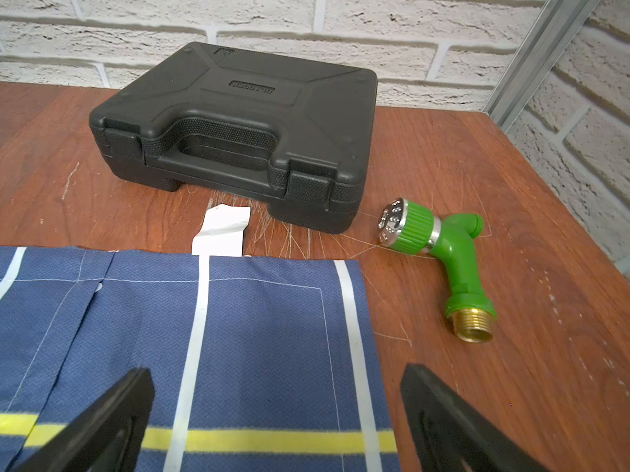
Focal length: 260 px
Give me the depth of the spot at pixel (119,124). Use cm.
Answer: 19.3 cm
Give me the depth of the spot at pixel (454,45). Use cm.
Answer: 39.7 cm
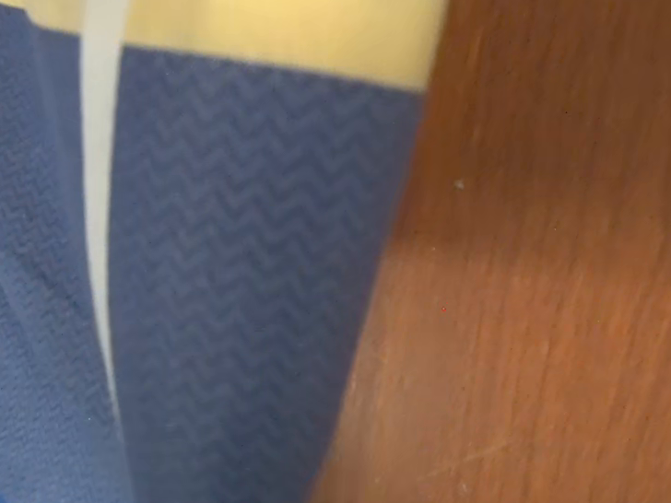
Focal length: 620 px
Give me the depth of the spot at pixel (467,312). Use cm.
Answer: 15.1 cm
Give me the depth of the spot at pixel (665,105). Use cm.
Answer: 13.9 cm
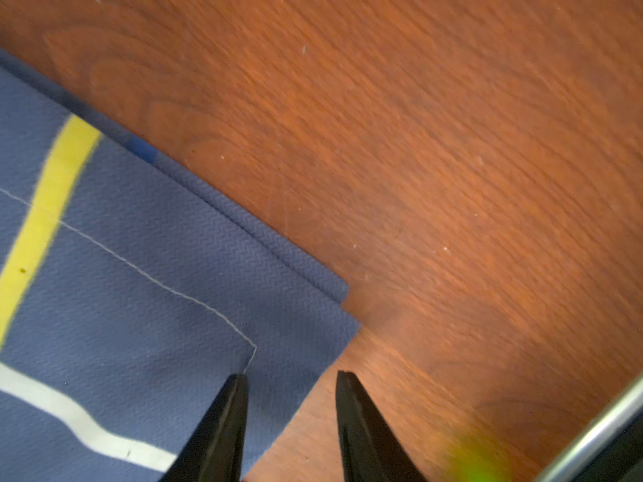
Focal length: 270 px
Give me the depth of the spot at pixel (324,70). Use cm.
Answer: 9.1 cm
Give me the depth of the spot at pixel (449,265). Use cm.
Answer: 11.2 cm
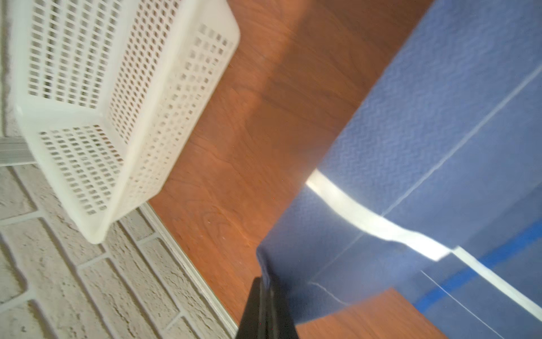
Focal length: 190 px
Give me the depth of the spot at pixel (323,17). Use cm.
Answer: 18.5 cm
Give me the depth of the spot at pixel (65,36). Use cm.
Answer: 25.0 cm
